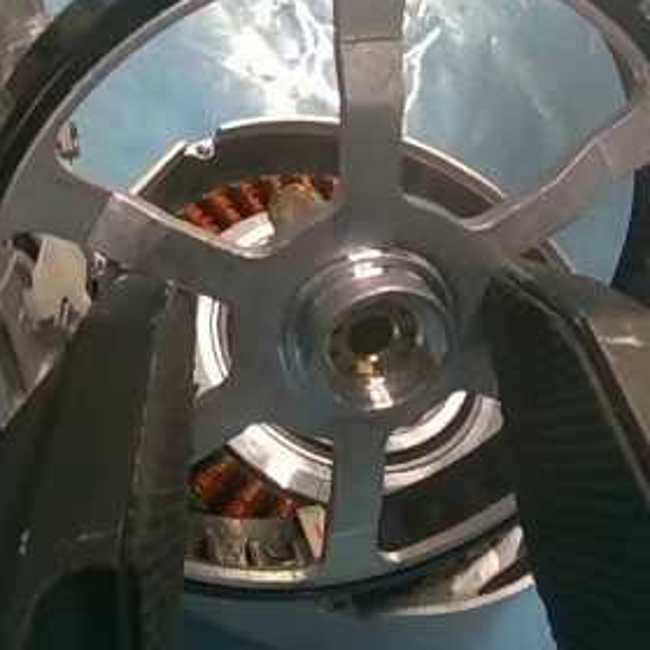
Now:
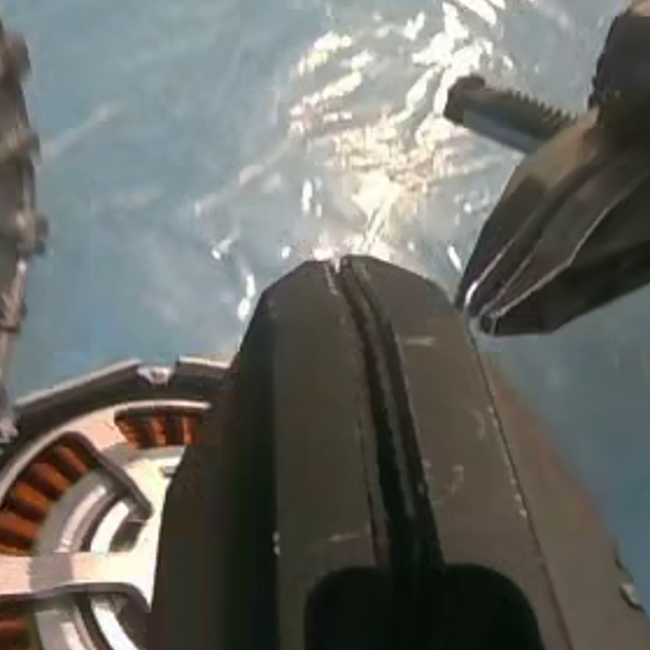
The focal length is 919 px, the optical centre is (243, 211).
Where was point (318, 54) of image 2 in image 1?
out of view
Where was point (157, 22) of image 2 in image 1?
out of view
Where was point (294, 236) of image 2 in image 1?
out of view
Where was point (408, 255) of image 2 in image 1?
out of view
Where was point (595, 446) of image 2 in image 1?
out of view
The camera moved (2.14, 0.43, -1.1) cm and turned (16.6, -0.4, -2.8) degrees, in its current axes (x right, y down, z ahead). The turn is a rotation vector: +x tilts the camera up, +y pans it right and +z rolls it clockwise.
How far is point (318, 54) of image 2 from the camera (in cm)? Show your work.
Same point in image 1: out of view, so can't triangulate
Estimated depth: about 45.2 cm
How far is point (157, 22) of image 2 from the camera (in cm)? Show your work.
Same point in image 1: out of view, so can't triangulate
Estimated depth: about 43.2 cm
